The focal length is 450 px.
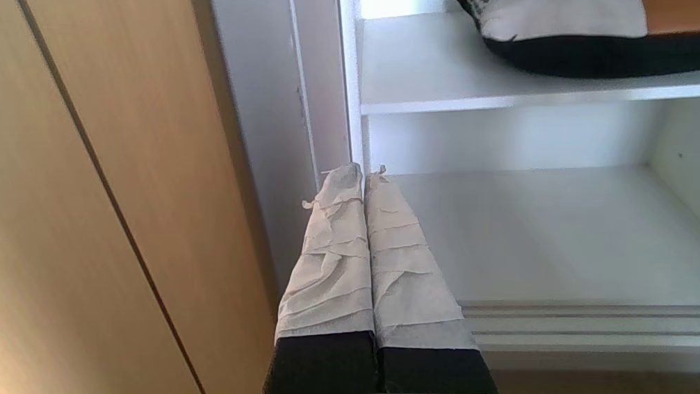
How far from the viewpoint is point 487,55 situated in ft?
2.589

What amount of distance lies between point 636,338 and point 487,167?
0.521m

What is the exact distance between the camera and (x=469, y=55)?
79.9 centimetres

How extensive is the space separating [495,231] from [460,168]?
0.226 meters

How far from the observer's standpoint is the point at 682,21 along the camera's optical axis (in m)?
0.646

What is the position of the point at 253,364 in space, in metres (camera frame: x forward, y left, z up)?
(0.614, 0.134, -0.232)

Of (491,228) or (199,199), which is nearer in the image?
(199,199)

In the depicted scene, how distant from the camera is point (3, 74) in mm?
391

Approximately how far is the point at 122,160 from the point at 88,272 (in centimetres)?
16.8

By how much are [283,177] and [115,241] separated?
22.0 cm

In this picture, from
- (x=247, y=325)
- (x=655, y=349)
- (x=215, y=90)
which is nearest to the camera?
(x=215, y=90)

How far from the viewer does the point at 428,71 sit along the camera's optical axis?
76.2 centimetres

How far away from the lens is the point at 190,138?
0.435 meters

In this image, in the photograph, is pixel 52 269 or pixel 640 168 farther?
pixel 640 168

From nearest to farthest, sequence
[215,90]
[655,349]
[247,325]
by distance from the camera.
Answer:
[215,90] < [247,325] < [655,349]

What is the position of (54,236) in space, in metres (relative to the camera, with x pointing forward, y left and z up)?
(0.486, 0.336, -0.045)

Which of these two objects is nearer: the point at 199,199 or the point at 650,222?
the point at 199,199

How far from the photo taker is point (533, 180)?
1181mm

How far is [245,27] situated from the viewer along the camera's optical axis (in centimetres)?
49.6

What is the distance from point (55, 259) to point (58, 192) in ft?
0.320

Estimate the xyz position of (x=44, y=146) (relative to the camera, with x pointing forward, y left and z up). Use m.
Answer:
(0.430, 0.307, 0.050)

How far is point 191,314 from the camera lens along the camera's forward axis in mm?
557

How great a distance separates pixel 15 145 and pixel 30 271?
0.172 m
